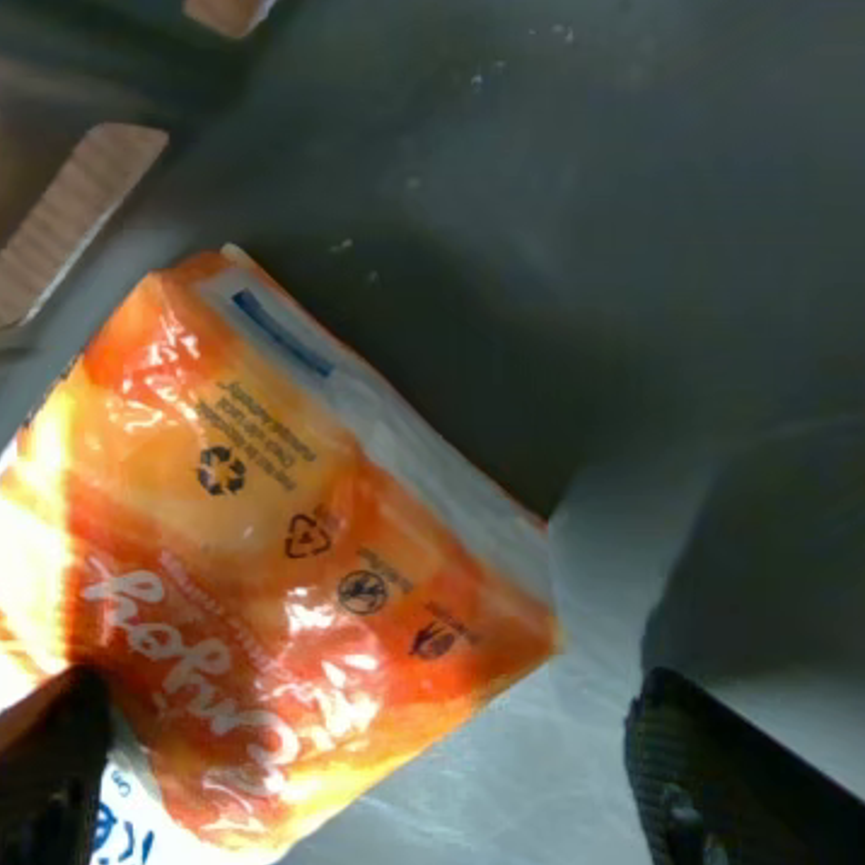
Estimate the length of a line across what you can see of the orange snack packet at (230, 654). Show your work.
Real size ≈ 5.0 cm
Opposite edges: (7, 453), (373, 783)
Apparent size = √((373 - 7)² + (783 - 453)²) = 493 px
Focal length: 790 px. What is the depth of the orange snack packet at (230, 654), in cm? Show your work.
Distance = focal length · real size / apparent size = 790 · 5.0 / 493 = 8.0 cm
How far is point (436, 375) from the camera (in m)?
0.09
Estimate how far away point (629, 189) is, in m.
0.08
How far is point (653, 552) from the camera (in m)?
0.10
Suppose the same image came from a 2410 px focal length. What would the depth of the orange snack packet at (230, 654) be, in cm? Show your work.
Distance = focal length · real size / apparent size = 2410 · 5.0 / 493 = 24.4 cm
